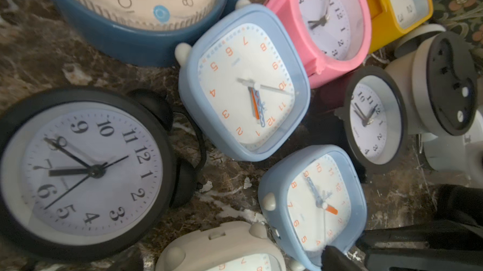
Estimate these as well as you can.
<question>Setting something down next to the yellow clock located at <402, 5> but not between the yellow clock located at <402, 5> and the light blue square clock located at <312, 200>, which side of the yellow clock located at <402, 5> should it go, left or right?</question>
<answer>Right.</answer>
<question>If I put my fingers on the right side of the light blue square clock located at <312, 200>, from the camera's view, are they between the light blue square clock located at <312, 200> and the yellow clock located at <402, 5>?</question>
<answer>Yes.</answer>
